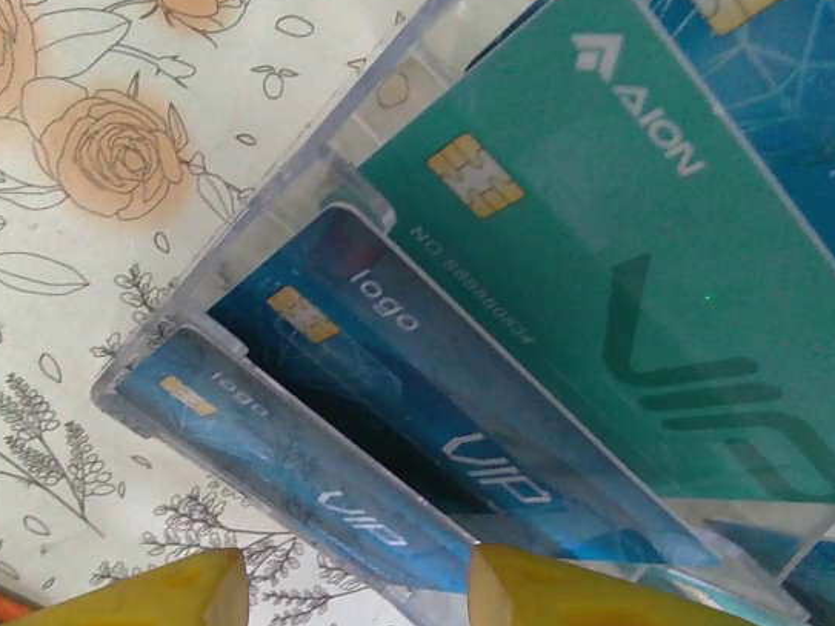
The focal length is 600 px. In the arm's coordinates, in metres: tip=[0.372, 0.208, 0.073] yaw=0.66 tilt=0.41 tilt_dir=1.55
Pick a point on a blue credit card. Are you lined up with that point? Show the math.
Blue credit card: pixel (335, 316)
Going straight down, the gripper lands at: (318, 503)
Error right in the picture ≈ -0.002 m
Error up in the picture ≈ 0.040 m
Picture right, in the arm's axes = (cos(yaw), sin(yaw)) = (cos(0.66), sin(0.66)) = (0.790, 0.613)
Picture up, in the arm's axes = (-sin(yaw), cos(yaw)) = (-0.613, 0.790)
Move = error right × picture right + error up × picture up = -0.002 × (0.790, 0.613) + 0.040 × (-0.613, 0.790) = (-0.026, 0.030) m
Goal = tip + move = (0.372, 0.208) + (-0.026, 0.030) = (0.346, 0.238) m
Distance to move = √((-0.026)² + 0.030²) = 0.040 m
Lined up (within 0.02 m)? 0.040 ≥ 0.02, so no
